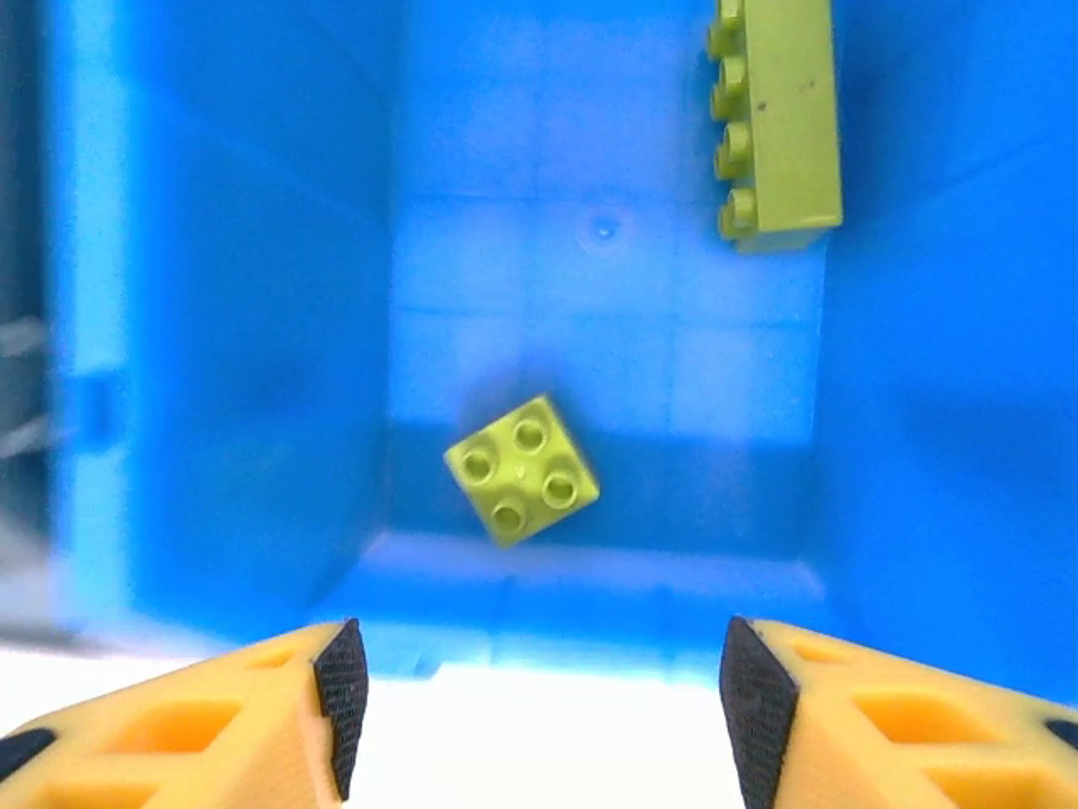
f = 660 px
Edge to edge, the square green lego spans 0.033 m.
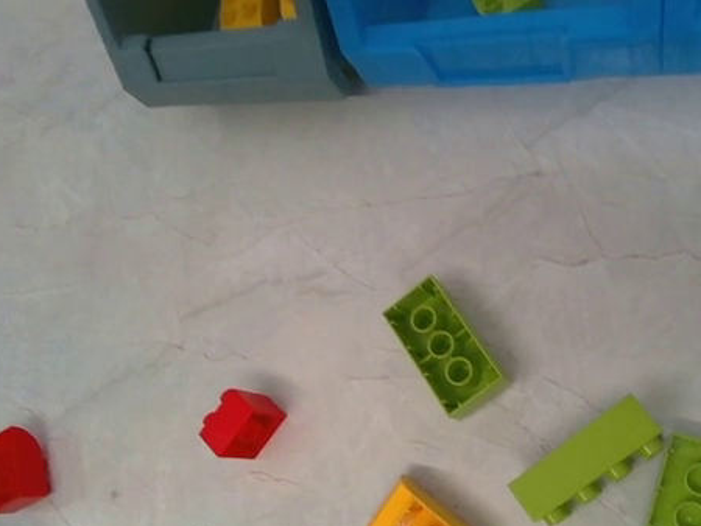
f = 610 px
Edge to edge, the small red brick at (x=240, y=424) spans 0.035 m.
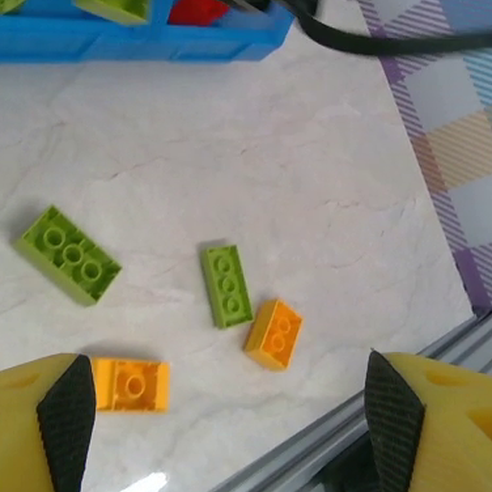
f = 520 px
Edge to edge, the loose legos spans 0.033 m.
